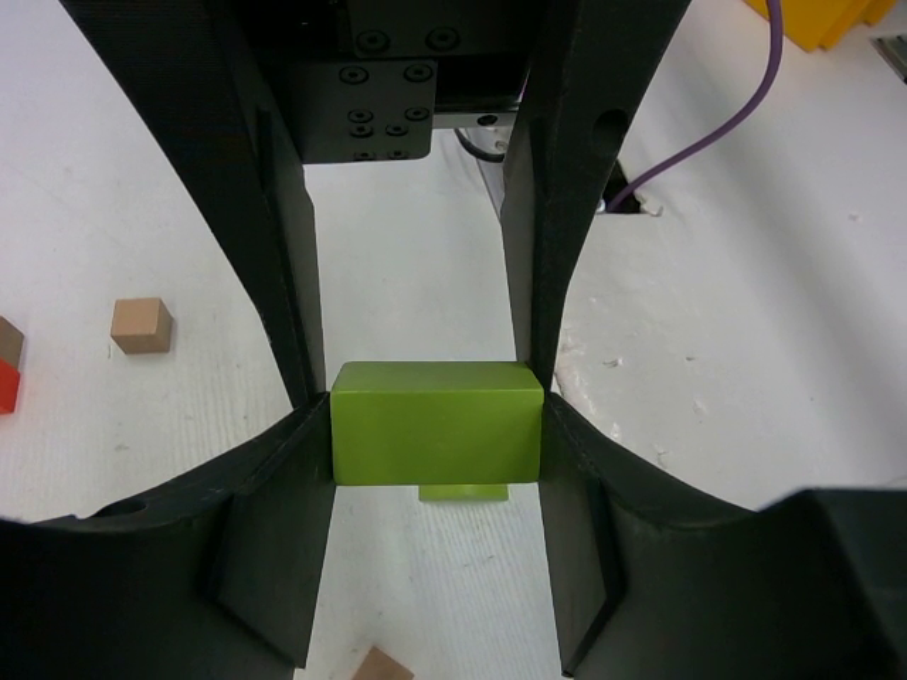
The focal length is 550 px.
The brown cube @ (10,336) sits 32.1cm from the gripper's fingertips.
